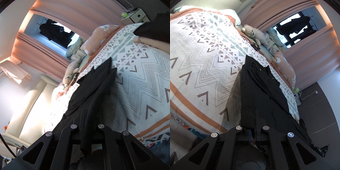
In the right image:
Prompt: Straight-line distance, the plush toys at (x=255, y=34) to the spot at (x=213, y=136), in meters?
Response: About 1.336m, straight-line.

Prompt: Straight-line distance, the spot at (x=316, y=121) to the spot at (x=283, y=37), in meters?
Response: About 2.577m, straight-line.

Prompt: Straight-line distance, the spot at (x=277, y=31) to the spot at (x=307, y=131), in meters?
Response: About 2.653m, straight-line.

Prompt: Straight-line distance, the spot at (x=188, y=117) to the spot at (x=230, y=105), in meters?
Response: About 0.153m, straight-line.

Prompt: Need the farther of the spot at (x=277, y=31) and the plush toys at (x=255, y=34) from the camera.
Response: Probably the spot at (x=277, y=31).

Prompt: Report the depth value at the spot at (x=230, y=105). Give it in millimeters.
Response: 266mm.

